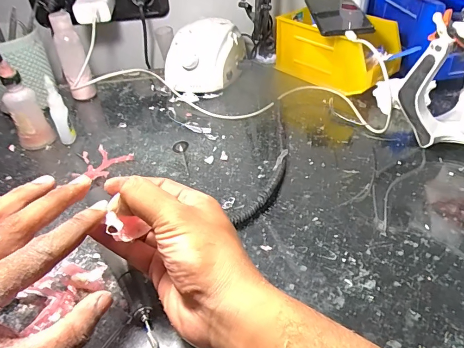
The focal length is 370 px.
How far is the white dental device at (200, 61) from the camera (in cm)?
56.3
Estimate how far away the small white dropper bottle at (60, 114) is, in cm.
45.0
